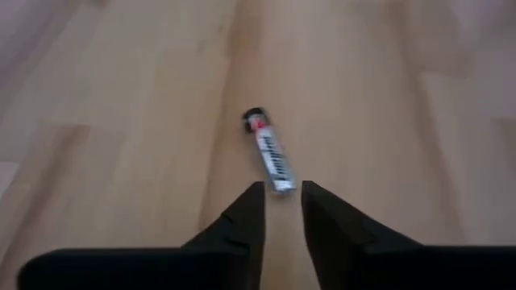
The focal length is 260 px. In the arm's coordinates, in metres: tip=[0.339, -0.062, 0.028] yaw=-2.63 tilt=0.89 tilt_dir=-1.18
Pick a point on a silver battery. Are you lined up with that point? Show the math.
Silver battery: pixel (271, 153)
Where the gripper would land if lowered vertically: (270, 215)
Offset right in the picture ≈ 0.000 m
Offset up in the picture ≈ 0.033 m
Picture right, in the arm's axes = (cos(yaw), sin(yaw)) = (cos(-2.63), sin(-2.63)) = (-0.872, -0.490)
Picture up, in the arm's axes = (-sin(yaw), cos(yaw)) = (0.490, -0.872)
Move = offset right · picture right + offset up · picture up = 0.000 · (-0.872, -0.490) + 0.033 · (0.490, -0.872) = (0.016, -0.029) m
Goal = tip + move = (0.339, -0.062) + (0.016, -0.029) = (0.355, -0.091) m
Length of the move = √(0.016² + (-0.029)²) = 0.033 m
Lined up (within 0.02 m)? 0.033 ≥ 0.02, so no
